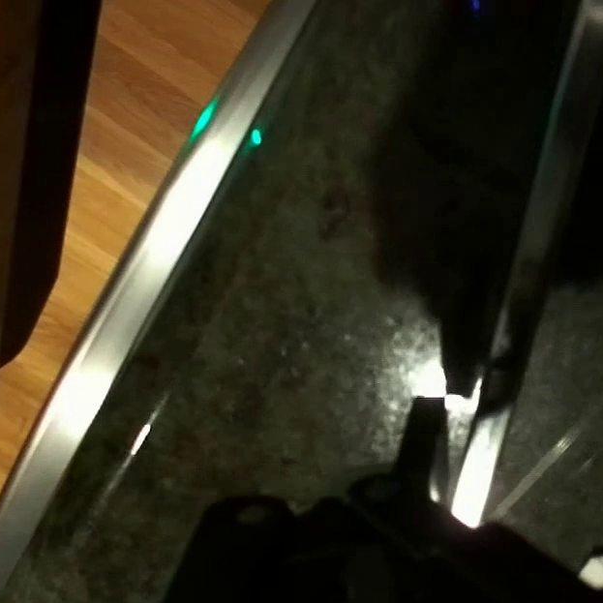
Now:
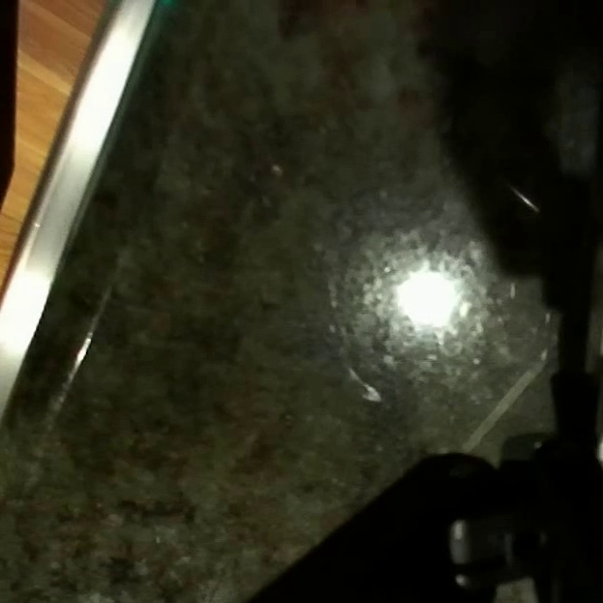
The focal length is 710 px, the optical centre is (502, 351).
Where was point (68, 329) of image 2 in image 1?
[99, 472]
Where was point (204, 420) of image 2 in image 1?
hidden
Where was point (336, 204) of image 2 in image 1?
[357, 377]
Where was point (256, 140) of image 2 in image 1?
[290, 321]
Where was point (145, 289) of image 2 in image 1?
[175, 441]
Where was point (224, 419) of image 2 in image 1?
hidden
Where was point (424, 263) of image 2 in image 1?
hidden
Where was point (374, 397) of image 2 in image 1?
hidden
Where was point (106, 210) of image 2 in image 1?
[148, 371]
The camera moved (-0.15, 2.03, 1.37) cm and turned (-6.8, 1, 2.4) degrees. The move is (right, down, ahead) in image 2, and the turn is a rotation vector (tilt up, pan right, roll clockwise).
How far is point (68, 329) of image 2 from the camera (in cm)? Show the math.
Match in image 1: (99, 472)
Lens distortion: small
Without the rotation = (99, 472) rotated by (6.8, -1, -2.4) degrees = (92, 404)
Shift in y = 404 - 329 = 75 px
Pixels from centre = 404 - 351 = 53 px
Depth = (focal length * move down - pixels from centre * move ahead) / shift = (710 * 2.03 - 53 * 1.37) / 75 = (1441.3 - 72.61) / 75 = 1368.69 / 75 = 18.2 cm
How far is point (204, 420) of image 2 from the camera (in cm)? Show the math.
Match in image 1: hidden, so can't triangulate
Depth ~ 19.5 cm
